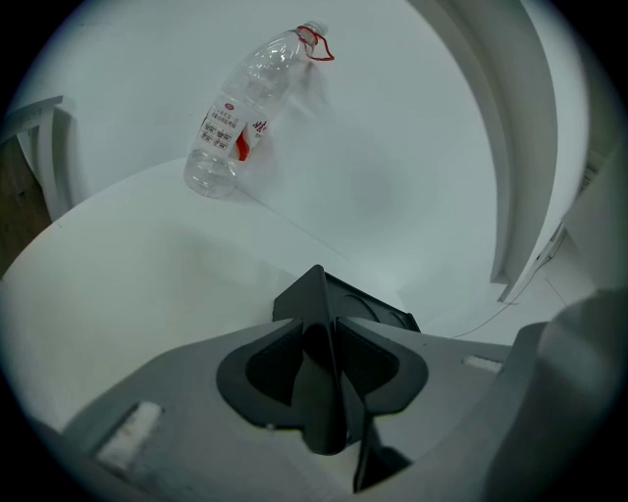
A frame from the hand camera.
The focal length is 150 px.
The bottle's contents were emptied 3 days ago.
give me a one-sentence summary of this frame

A fisheye wrist-camera view of a black and grey gripper over a white surface, with a clear bottle with a red loop at its neck lying on its side.

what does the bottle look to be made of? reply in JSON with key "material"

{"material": "clear plastic"}

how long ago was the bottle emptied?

3 days ago

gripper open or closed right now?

The gripper looks closed.

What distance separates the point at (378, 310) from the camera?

Approximately 15.8 cm.

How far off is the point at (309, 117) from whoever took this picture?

It's 20.1 cm away.

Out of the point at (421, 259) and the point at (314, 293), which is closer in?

Going with the point at (314, 293).

